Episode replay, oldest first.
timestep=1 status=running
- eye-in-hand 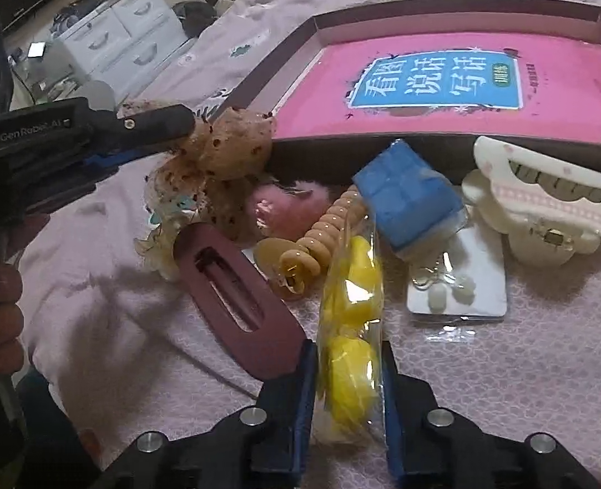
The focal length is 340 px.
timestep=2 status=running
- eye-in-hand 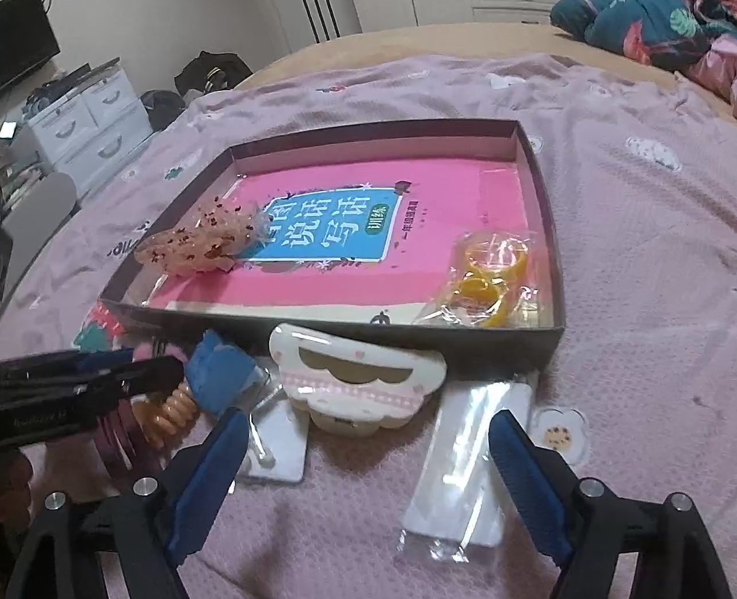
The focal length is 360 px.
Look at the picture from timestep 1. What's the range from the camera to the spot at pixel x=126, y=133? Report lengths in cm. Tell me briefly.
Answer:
The spot at pixel x=126, y=133 sits about 14.3 cm away.
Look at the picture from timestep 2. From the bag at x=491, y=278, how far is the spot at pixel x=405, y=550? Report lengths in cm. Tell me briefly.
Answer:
Looks like 13.5 cm.
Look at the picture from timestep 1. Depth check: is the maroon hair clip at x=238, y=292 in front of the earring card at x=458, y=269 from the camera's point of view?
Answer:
No
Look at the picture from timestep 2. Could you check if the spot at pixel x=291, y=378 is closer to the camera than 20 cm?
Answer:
Yes
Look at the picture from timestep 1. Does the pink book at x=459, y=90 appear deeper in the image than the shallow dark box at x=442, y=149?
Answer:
Yes
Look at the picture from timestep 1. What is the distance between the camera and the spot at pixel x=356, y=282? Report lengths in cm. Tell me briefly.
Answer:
Somewhere near 11.9 cm.
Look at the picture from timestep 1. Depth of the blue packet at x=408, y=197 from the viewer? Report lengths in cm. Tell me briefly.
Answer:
Roughly 11.8 cm.
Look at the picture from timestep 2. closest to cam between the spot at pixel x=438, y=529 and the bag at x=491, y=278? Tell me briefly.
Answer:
The spot at pixel x=438, y=529 is in front.
